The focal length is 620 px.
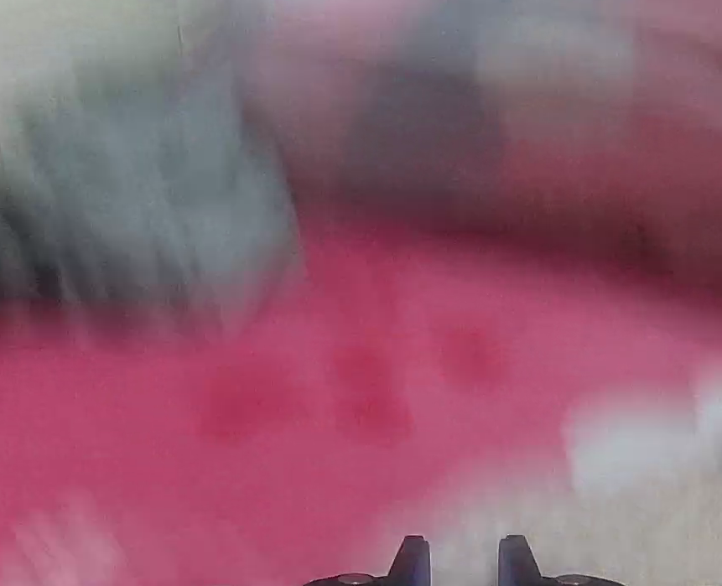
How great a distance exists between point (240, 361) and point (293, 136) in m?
0.25

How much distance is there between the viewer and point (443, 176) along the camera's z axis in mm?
530

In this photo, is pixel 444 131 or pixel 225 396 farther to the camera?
pixel 444 131

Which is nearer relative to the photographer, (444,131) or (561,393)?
(561,393)

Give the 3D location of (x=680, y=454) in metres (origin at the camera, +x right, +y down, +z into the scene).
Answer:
(0.185, 0.090, 0.326)

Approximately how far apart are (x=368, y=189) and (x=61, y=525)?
1.272 feet

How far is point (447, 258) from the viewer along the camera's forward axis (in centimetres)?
60.4

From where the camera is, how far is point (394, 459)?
13.68 inches

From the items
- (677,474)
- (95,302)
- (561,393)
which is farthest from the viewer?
(95,302)

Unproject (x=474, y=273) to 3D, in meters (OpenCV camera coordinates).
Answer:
(0.102, -0.018, 0.572)

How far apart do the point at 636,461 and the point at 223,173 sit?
441mm

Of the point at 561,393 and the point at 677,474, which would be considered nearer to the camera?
the point at 677,474

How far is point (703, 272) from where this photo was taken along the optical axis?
485 mm

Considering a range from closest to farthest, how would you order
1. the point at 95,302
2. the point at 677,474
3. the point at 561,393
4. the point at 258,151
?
the point at 677,474 → the point at 561,393 → the point at 95,302 → the point at 258,151

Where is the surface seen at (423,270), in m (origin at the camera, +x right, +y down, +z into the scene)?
(0.057, -0.021, 0.582)

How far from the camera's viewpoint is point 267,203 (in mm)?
611

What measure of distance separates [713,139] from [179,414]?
40.3 cm

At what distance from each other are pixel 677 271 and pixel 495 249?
171mm

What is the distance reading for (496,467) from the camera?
1.093 ft

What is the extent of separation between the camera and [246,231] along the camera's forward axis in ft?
1.78

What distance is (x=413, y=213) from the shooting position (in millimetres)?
572

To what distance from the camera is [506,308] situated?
0.51 m

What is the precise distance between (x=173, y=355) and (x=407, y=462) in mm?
214
